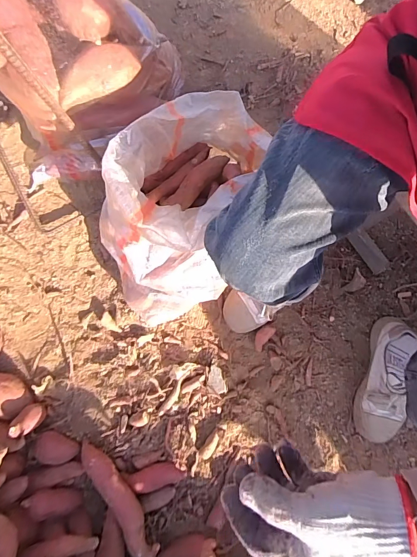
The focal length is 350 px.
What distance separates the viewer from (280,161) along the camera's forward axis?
0.35 metres

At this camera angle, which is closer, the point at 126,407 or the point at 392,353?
the point at 392,353

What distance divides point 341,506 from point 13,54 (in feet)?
1.71

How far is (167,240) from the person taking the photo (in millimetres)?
485

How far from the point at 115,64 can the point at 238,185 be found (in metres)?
0.26

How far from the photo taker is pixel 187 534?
2.489 feet

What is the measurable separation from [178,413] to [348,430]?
341 mm

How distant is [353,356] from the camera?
0.76m

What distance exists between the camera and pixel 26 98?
0.49 m

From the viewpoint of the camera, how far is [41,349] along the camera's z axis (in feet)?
2.66

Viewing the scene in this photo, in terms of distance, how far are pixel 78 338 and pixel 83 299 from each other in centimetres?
8.0

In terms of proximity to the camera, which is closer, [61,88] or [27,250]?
[61,88]

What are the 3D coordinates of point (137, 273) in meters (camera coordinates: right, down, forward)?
(-0.117, -0.021, 0.615)

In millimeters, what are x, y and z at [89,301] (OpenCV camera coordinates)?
(-250, 32, 804)

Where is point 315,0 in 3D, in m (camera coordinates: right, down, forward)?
(0.285, -0.746, 0.775)

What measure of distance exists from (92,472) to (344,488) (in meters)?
0.58

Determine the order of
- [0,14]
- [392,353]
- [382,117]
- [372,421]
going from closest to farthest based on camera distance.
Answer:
[382,117], [0,14], [392,353], [372,421]

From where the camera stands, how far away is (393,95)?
329 millimetres

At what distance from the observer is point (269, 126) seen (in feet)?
2.54

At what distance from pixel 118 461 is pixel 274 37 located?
1.01 meters

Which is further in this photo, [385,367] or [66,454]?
[66,454]

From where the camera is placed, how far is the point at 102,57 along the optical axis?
0.46 metres

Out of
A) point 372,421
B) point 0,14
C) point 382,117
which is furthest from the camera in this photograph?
point 372,421
